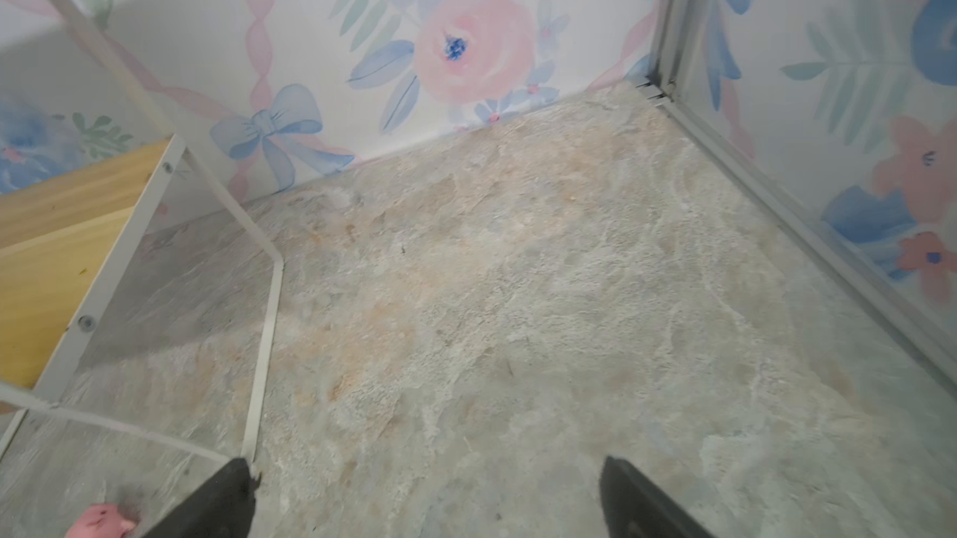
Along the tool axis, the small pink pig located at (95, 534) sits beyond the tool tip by 9 cm.
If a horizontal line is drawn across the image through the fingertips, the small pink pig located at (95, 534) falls below it.
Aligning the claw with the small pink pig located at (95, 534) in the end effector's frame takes 25 cm left and 19 cm down.
